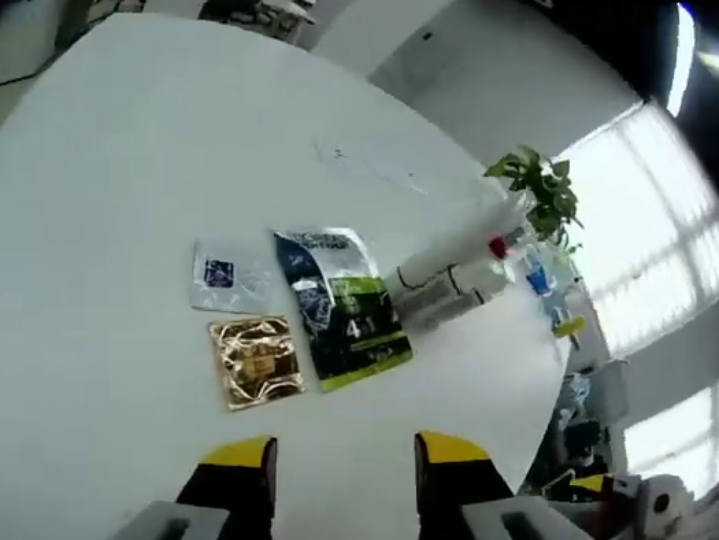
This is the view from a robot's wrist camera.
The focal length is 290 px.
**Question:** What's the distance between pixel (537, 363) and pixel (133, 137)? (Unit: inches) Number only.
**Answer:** 32.9

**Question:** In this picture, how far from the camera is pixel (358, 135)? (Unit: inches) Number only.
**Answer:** 20.3

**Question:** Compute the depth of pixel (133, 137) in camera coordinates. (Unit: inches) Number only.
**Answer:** 8.0

